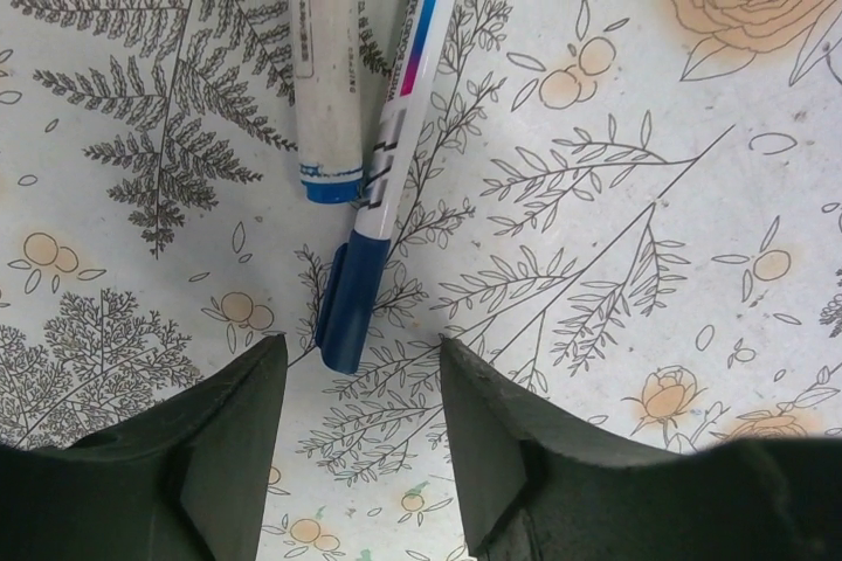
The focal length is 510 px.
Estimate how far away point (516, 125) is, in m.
0.125
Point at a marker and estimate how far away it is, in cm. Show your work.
Position in the image: (326, 28)
Endpoints: (296, 102), (359, 100)
Size in pixels = √((359 - 296)² + (102 - 100)²) = 63 px
Actual size ≈ 1.4 cm
Depth = focal length × actual size / size in pixels = 510 × 1.4 / 63 = 11.3 cm
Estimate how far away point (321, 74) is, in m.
0.108
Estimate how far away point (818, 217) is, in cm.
12.9
